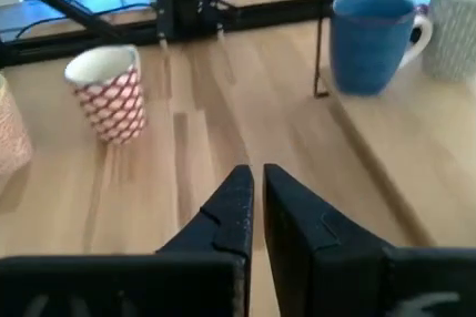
Prompt: Determine whether the red-patterned mug at (95, 67) is wider than 5 cm.
Response: yes

Prompt: Find the depth of the white patterned mug at (475, 1).
Response: about 36.5 cm

Prompt: How long is the red-patterned mug at (95, 67)?
Response: about 12.2 cm

